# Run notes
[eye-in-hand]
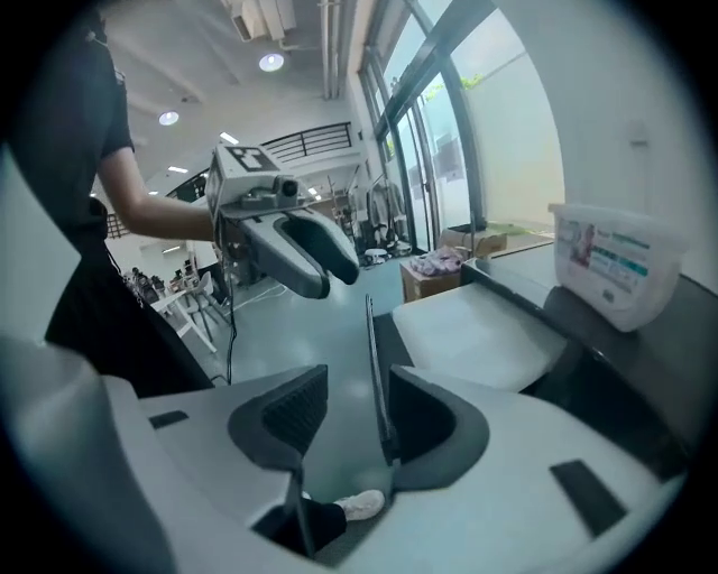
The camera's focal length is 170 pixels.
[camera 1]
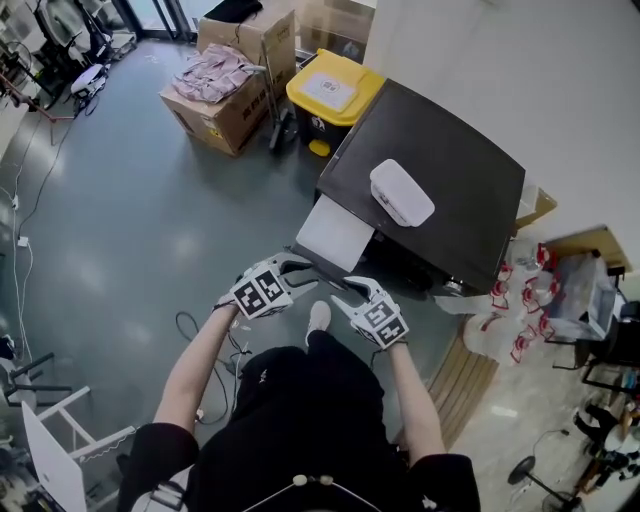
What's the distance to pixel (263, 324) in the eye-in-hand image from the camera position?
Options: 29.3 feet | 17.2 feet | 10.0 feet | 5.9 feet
5.9 feet
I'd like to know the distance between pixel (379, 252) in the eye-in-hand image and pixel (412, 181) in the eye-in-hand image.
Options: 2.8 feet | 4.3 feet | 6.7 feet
4.3 feet
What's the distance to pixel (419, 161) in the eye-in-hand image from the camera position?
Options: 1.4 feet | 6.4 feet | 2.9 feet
6.4 feet
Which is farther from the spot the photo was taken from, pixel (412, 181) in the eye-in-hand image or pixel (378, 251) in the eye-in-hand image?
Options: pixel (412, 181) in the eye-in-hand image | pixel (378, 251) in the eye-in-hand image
pixel (378, 251) in the eye-in-hand image
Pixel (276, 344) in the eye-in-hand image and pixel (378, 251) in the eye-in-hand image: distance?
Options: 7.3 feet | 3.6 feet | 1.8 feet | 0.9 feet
7.3 feet
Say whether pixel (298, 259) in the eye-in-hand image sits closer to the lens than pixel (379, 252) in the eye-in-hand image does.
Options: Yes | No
Yes
